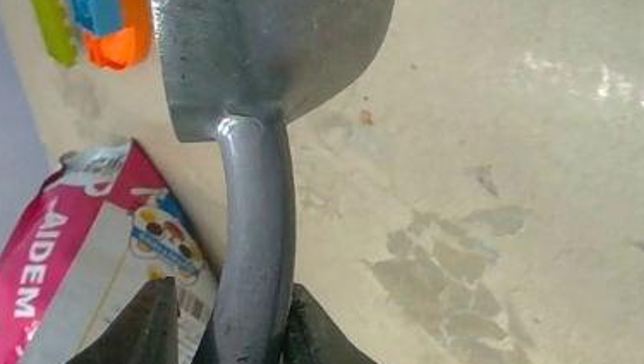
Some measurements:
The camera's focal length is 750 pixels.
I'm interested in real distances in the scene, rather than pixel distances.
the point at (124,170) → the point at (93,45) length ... 9.2 cm
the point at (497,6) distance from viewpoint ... 27.7 cm
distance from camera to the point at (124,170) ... 53.7 cm
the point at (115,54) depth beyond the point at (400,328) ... 8.9 cm
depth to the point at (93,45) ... 50.9 cm
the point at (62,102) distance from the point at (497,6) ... 48.2 cm
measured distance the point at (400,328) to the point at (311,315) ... 29.7 cm
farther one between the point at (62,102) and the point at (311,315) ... The point at (62,102)
